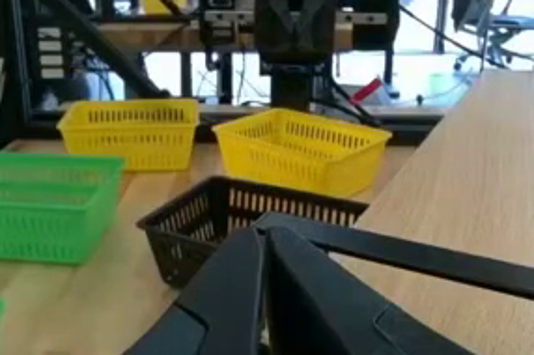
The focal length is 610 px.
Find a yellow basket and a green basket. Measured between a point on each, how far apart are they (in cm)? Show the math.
Yellow basket: at (139, 131), depth: about 67.0 cm
Green basket: at (19, 206), depth: about 46.3 cm
Difference in the image plane: about 9.3 cm
Depth difference = 67.0 - 46.3 = 20.7 cm
Distance = sqrt(difference in the image plane^2 + depth difference^2) = sqrt(9.3^2 + 20.7^2) = 22.7 cm
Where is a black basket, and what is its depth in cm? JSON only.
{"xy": [226, 204], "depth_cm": 51.4}
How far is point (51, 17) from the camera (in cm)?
77.8
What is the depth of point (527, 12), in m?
2.554
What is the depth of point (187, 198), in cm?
48.2
